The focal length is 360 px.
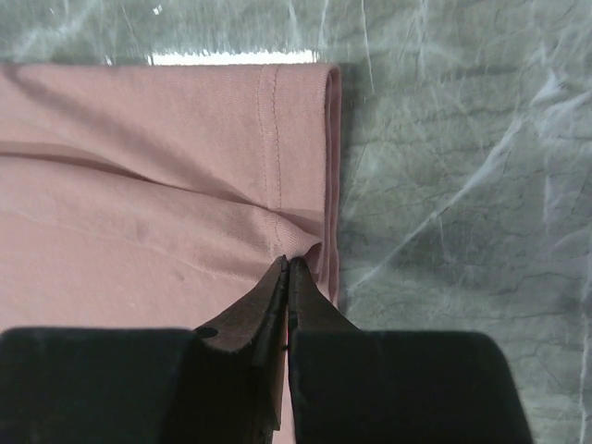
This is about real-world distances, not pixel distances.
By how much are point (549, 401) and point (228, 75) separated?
0.189m

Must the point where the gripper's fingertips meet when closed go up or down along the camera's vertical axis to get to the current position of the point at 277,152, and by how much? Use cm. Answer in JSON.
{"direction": "up", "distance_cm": 4.6}

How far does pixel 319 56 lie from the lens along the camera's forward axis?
134 millimetres

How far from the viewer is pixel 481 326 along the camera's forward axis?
0.151m

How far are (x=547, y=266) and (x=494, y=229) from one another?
0.077 ft

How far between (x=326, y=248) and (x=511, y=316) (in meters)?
0.079

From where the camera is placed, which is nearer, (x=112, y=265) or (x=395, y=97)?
(x=395, y=97)

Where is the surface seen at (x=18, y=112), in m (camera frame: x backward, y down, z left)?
(-0.179, -0.054, 0.141)

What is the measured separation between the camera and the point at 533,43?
0.364ft

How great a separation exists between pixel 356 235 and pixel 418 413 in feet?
0.415

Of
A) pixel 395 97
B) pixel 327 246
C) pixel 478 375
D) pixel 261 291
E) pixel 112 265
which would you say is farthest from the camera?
pixel 112 265

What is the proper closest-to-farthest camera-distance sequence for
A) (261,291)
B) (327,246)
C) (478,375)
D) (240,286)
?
(478,375), (261,291), (327,246), (240,286)

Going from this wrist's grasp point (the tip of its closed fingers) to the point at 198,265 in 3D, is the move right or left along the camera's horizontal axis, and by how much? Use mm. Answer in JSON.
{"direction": "left", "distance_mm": 48}

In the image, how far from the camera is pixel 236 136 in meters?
0.151

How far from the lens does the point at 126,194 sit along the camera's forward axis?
17.9 centimetres

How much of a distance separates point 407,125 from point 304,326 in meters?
0.087

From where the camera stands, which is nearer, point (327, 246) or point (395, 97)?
point (395, 97)

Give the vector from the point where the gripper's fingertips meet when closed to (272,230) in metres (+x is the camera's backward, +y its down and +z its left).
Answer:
(-0.010, -0.014, 0.008)

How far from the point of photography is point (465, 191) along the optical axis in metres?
0.134

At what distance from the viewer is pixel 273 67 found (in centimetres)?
13.6

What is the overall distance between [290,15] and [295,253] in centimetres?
9.1

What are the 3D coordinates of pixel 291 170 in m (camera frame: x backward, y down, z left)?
(-0.148, -0.020, 0.005)

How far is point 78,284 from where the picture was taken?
0.764 ft

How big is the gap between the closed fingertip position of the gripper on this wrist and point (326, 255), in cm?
1.7

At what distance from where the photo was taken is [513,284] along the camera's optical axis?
0.140m

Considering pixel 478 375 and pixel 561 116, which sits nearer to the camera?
pixel 478 375

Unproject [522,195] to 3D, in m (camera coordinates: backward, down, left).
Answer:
(-0.127, -0.009, -0.077)
